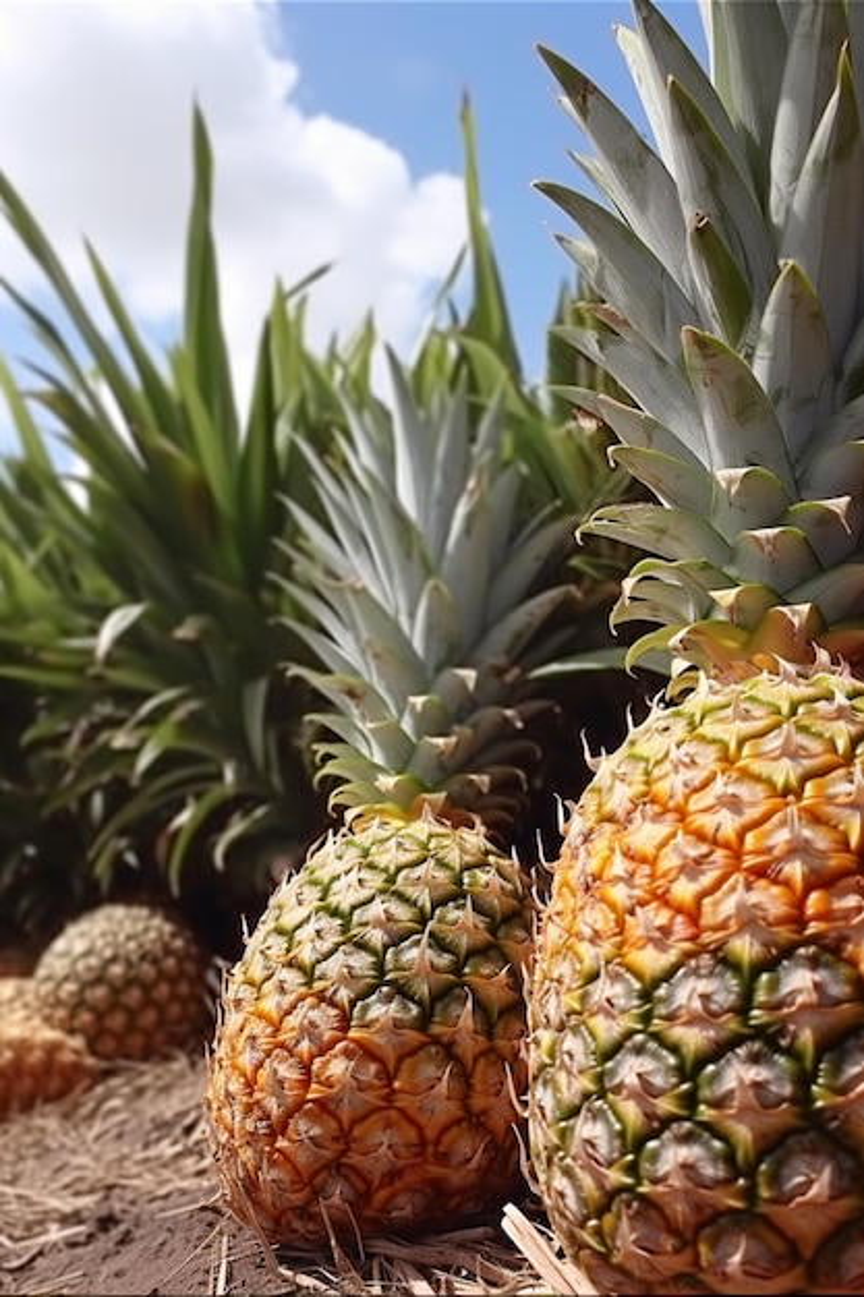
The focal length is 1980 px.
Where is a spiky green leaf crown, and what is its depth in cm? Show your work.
Pixel: (427, 610)
Opposite edges: (390, 357), (440, 804)
Apparent span = sqrt((440 - 390)^2 + (804 - 357)^2) = 450 px
Physical span: about 17.6 cm
Depth = focal length * physical span / apparent span = 1980 * 17.6 / 450 = 77.4 cm
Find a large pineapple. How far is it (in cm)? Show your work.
Pixel: (407, 856)
Opposite edges: (351, 1242), (456, 390)
Apparent span = sqrt((456 - 351)^2 + (1242 - 390)^2) = 858 px
Physical span: about 28.0 cm
Depth = focal length * physical span / apparent span = 1980 * 28.0 / 858 = 64.6 cm
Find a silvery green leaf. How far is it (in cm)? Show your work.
Pixel: (622, 164)
Opposite edges: (541, 46), (680, 268)
Apparent span = sqrt((680 - 541)^2 + (268 - 46)^2) = 262 px
Physical span: about 7.6 cm
Depth = focal length * physical span / apparent span = 1980 * 7.6 / 262 = 57.4 cm
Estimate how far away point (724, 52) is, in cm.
58.3
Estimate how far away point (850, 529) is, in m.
0.551
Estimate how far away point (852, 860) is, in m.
0.506
